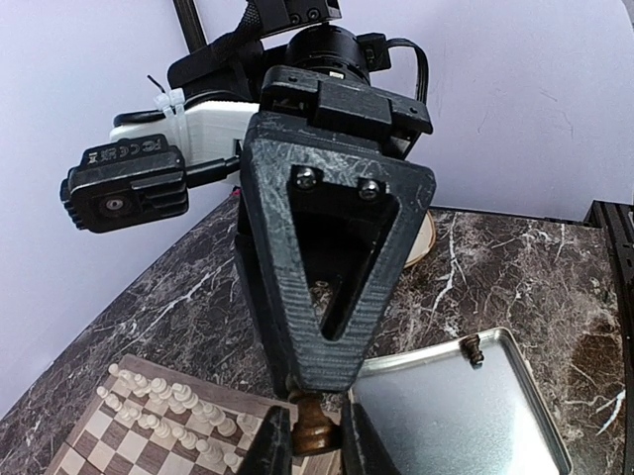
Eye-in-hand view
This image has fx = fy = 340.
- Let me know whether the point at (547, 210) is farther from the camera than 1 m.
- No.
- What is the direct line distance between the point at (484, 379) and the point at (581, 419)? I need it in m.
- ~0.10 m
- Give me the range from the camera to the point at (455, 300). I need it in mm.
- Its depth is about 357 mm.
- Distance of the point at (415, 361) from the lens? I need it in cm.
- 31 cm from the camera.
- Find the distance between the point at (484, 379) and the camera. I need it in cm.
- Its depth is about 27 cm.
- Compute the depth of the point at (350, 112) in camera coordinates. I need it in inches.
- It's about 4 in away.
